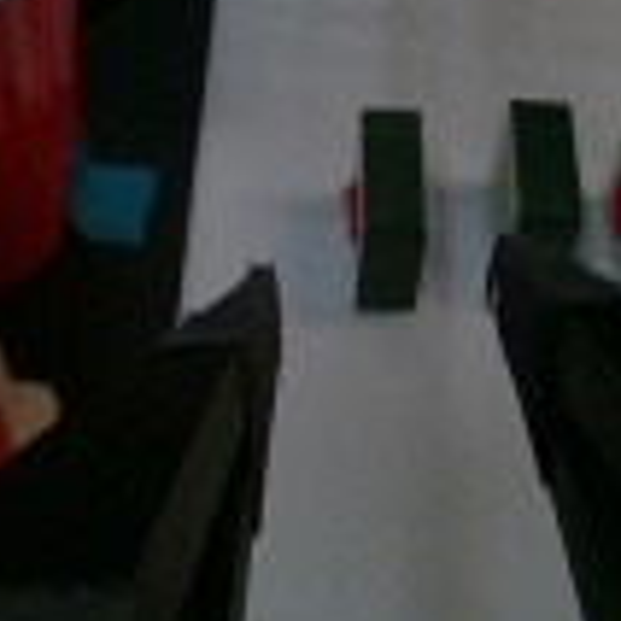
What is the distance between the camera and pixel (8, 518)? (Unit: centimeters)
About 8.4 centimeters from the camera.
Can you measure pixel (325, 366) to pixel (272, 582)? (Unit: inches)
Around 2.1 inches.
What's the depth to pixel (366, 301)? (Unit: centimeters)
Roughly 29.0 centimeters from the viewpoint.
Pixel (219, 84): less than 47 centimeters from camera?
Yep
